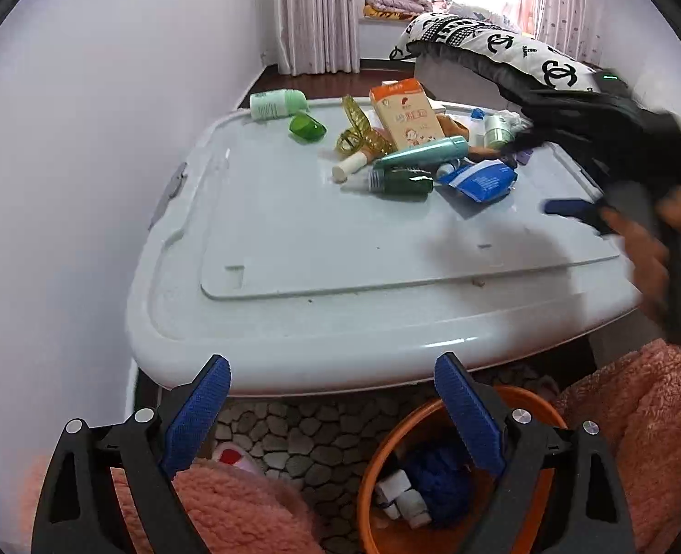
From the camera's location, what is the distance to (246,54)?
1.122 metres

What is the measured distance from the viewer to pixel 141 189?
0.482 metres

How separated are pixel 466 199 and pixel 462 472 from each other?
15.60 inches

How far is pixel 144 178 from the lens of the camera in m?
0.489

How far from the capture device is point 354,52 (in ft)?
4.985

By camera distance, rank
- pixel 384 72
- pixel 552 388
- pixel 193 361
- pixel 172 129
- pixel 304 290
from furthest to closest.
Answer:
pixel 384 72, pixel 172 129, pixel 552 388, pixel 304 290, pixel 193 361

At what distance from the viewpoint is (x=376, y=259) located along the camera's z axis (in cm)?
22.8

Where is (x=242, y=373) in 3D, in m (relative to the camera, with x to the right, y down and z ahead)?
(-0.065, 0.063, 0.171)

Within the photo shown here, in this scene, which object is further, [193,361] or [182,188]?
[182,188]

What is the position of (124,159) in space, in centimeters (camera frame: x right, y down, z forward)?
(-43.6, -24.4, 41.0)

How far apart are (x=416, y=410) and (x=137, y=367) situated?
509 millimetres

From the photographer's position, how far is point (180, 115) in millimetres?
613

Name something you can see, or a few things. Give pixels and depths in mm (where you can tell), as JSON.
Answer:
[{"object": "teal tube", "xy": [419, 153], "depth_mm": 274}, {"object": "orange bin", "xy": [374, 454]}, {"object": "dark green bottle", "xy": [405, 183], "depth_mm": 264}, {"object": "wall", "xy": [57, 169]}, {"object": "green cap", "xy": [307, 128], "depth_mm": 335}, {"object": "white plastic lid", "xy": [332, 224], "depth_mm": 250}]

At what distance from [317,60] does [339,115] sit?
169.4 centimetres

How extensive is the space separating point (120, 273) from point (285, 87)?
5.258 feet

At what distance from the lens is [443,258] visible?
0.229m

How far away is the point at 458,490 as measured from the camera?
1.035ft

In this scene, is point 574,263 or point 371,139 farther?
point 371,139
